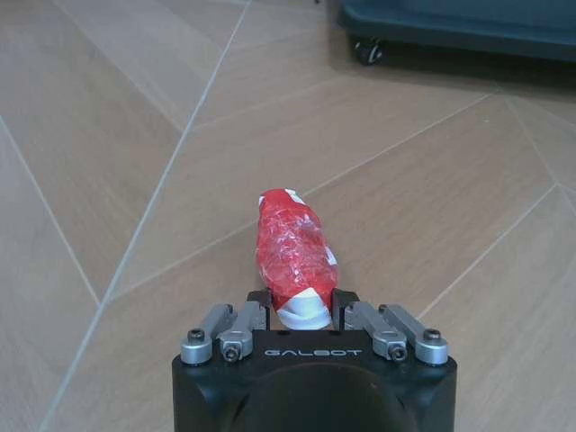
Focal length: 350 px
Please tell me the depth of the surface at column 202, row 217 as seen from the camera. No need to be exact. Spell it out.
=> Eleven inches.
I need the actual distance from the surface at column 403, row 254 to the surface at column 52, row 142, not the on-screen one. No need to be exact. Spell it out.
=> Thirteen inches.
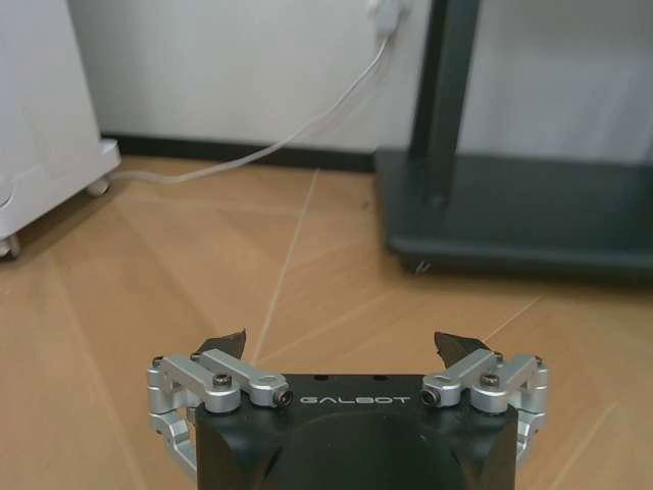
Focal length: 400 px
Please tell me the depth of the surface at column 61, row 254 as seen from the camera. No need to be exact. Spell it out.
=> Twenty-five inches.
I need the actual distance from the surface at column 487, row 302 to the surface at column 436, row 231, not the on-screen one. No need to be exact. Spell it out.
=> Five inches.
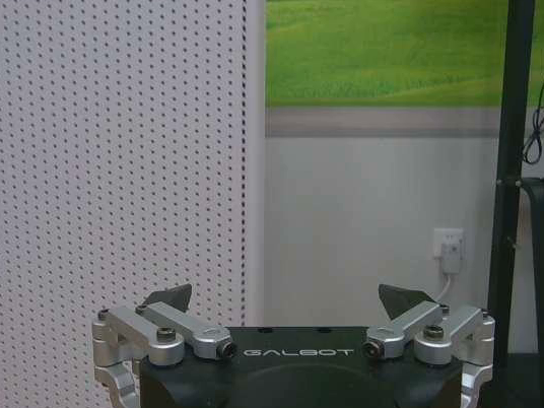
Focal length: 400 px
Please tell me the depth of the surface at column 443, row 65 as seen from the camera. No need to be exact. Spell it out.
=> Forty-three inches.
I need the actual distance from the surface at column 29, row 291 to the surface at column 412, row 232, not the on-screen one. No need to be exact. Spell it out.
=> Thirty-seven inches.
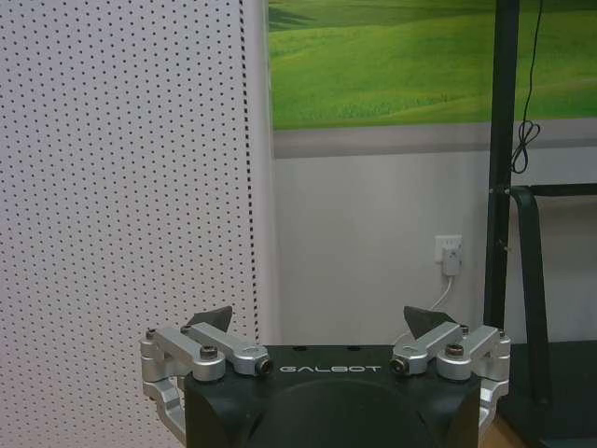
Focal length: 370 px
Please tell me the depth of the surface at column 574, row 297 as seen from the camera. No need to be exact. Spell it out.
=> Forty-six inches.
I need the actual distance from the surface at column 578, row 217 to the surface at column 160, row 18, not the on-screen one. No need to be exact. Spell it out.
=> Fifty inches.
